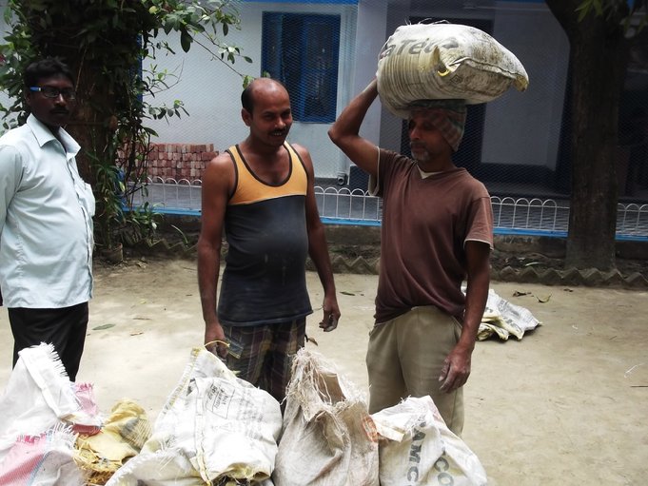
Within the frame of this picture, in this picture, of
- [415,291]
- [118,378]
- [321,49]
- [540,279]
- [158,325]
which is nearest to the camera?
[415,291]

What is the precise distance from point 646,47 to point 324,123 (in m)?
4.20

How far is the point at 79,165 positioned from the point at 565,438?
454cm

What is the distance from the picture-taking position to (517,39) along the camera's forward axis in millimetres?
8125

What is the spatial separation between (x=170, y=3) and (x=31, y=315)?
3.67 metres

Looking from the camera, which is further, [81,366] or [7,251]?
[81,366]

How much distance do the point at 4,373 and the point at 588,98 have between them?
541 centimetres

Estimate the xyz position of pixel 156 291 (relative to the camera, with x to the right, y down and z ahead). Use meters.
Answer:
(-1.44, 0.42, 5.55)

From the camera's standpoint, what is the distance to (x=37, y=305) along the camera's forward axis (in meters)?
2.50

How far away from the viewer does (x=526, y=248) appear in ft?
21.9

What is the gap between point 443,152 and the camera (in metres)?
2.21

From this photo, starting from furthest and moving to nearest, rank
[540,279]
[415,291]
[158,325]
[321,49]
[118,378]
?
[321,49], [540,279], [158,325], [118,378], [415,291]

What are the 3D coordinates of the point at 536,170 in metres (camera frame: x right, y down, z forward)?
(2.74, -0.93, 8.33)

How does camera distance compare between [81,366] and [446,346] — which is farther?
[81,366]

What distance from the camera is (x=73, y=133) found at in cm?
564

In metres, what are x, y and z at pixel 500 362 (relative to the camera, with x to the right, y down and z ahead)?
(1.17, 0.79, 4.27)

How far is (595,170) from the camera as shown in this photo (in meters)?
6.19

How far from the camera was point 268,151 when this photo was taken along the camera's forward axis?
243 cm

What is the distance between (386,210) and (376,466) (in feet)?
3.47

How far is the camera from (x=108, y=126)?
228 inches

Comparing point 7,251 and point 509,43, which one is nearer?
point 7,251

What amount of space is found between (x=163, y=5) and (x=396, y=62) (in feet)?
12.9

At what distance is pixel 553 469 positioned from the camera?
2990 millimetres
